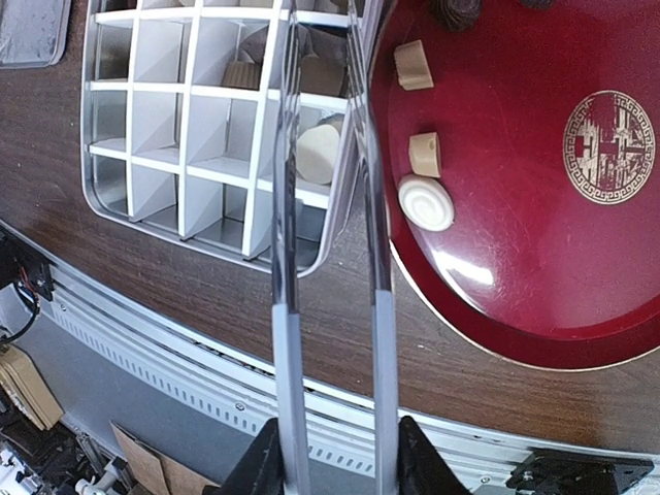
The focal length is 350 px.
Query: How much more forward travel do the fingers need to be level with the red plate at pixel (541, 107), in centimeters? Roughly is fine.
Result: Roughly 12 centimeters
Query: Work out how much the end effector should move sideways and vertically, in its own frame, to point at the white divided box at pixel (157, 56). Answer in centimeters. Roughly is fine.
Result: Left by 11 centimeters and up by 12 centimeters
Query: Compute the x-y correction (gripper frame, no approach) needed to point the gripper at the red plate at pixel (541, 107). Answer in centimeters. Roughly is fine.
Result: Right by 12 centimeters and up by 9 centimeters
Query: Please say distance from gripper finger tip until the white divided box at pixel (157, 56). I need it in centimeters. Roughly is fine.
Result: Roughly 22 centimeters
